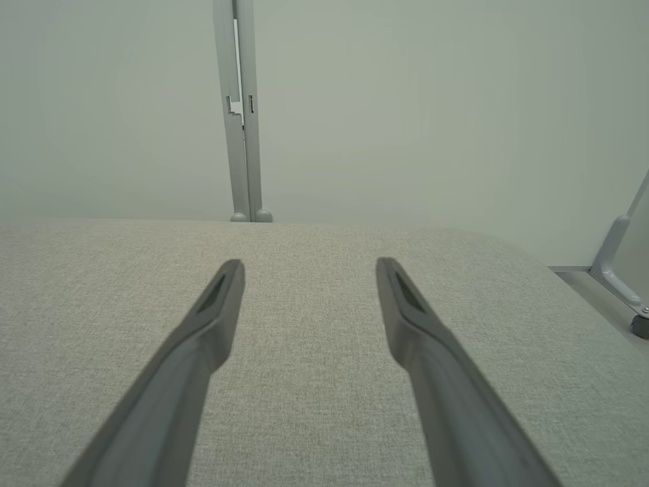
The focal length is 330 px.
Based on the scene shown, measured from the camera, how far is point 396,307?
88mm

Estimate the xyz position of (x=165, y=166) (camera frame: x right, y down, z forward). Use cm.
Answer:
(-35.4, -17.2, 72.2)

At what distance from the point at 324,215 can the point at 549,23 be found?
1.929 feet

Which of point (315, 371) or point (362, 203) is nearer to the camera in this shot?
point (315, 371)

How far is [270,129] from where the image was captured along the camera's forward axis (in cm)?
71.7

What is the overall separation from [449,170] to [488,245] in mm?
364

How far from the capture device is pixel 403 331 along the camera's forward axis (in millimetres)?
84

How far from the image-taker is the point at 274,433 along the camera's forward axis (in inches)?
8.19

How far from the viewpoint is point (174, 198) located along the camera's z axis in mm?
759

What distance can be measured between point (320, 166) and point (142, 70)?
0.411 metres

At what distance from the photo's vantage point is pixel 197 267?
1.156 ft

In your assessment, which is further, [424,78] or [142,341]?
[424,78]

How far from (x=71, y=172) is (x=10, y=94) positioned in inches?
7.49

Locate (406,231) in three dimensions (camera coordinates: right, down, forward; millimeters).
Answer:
(117, -17, 483)

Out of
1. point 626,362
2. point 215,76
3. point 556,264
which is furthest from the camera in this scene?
point 556,264

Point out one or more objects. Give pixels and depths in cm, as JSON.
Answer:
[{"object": "wheeled frame leg", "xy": [629, 297], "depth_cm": 87.0}]

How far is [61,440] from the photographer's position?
0.189m

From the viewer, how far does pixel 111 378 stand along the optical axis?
0.226 metres
